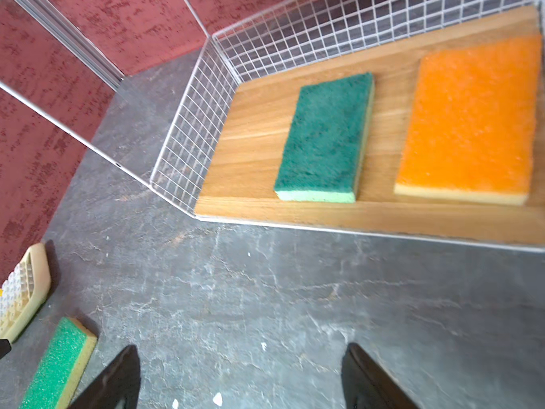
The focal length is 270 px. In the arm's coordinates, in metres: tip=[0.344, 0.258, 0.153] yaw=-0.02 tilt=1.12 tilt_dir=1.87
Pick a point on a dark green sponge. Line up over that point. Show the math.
Dark green sponge: at (319, 170)
Going straight down, the gripper lands at: (339, 375)
Gap right in the image ≈ 0.022 m (as if seen from straight overhead; perspective puts the point's pixel left of the landing spot)
Gap up in the image ≈ 0.139 m
Image right, in the arm's axes = (cos(yaw), sin(yaw)) = (cos(-0.02), sin(-0.02)) = (1.000, -0.020)
Image up, in the arm's axes = (-sin(yaw), cos(yaw)) = (0.020, 1.000)
Move = gap right × image right + gap up × image up = 0.022 × (1.000, -0.020) + 0.139 × (0.020, 1.000) = (0.025, 0.139) m
Goal = tip + move = (0.344, 0.258) + (0.025, 0.139) = (0.369, 0.397) m
Distance to move = √(0.025² + 0.139²) = 0.141 m
Lined up before the move (within 0.02 m)? 0.141 ≥ 0.02, so no
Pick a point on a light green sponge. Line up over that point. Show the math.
Light green sponge: at (52, 387)
Going straight down, the gripper lands at: (339, 375)
Gap right in the image ≈ -0.334 m
Gap up in the image ≈ -0.005 m
Image right, in the arm's axes = (cos(yaw), sin(yaw)) = (cos(-0.02), sin(-0.02)) = (1.000, -0.020)
Image up, in the arm's axes = (-sin(yaw), cos(yaw)) = (0.020, 1.000)
Move = gap right × image right + gap up × image up = -0.334 × (1.000, -0.020) + (-0.005) × (0.020, 1.000) = (-0.334, 0.002) m
Goal = tip + move = (0.344, 0.258) + (-0.334, 0.002) = (0.010, 0.260) m
Distance to move = √((-0.334)² + 0.002²) = 0.334 m
Lined up before the move (within 0.02 m)? 0.334 ≥ 0.02, so no
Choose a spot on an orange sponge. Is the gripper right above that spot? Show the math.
Orange sponge: at (466, 158)
Going straight down, the gripper lands at: (339, 375)
Gap right in the image ≈ 0.115 m
Gap up in the image ≈ 0.110 m
Image right, in the arm's axes = (cos(yaw), sin(yaw)) = (cos(-0.02), sin(-0.02)) = (1.000, -0.020)
Image up, in the arm's axes = (-sin(yaw), cos(yaw)) = (0.020, 1.000)
Move = gap right × image right + gap up × image up = 0.115 × (1.000, -0.020) + 0.110 × (0.020, 1.000) = (0.117, 0.108) m
Goal = tip + move = (0.344, 0.258) + (0.117, 0.108) = (0.461, 0.366) m
Distance to move = √(0.117² + 0.108²) = 0.159 m
Lined up (within 0.02 m)? 0.159 ≥ 0.02, so no
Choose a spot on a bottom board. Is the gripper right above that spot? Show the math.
Bottom board: at (237, 197)
Going straight down, the gripper lands at: (339, 375)
Gap right in the image ≈ -0.071 m
Gap up in the image ≈ 0.159 m
Image right, in the arm's axes = (cos(yaw), sin(yaw)) = (cos(-0.02), sin(-0.02)) = (1.000, -0.020)
Image up, in the arm's axes = (-sin(yaw), cos(yaw)) = (0.020, 1.000)
Move = gap right × image right + gap up × image up = -0.071 × (1.000, -0.020) + 0.159 × (0.020, 1.000) = (-0.068, 0.160) m
Goal = tip + move = (0.344, 0.258) + (-0.068, 0.160) = (0.276, 0.418) m
Distance to move = √((-0.068)² + 0.160²) = 0.174 m
Lined up (within 0.02 m)? 0.174 ≥ 0.02, so no
